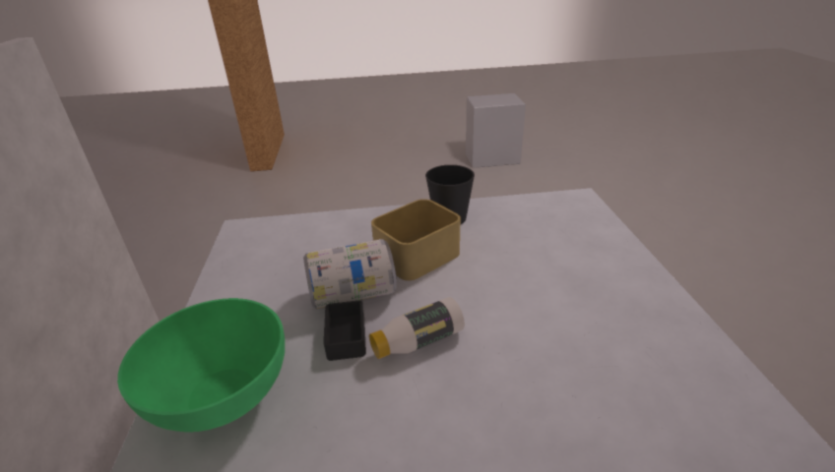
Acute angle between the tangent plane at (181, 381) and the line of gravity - 49 deg
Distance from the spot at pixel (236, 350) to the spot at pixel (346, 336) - 5 inches
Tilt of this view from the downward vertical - 57 deg
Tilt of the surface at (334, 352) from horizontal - 90 deg
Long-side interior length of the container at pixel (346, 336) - 3 inches
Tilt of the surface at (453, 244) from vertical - 0 deg
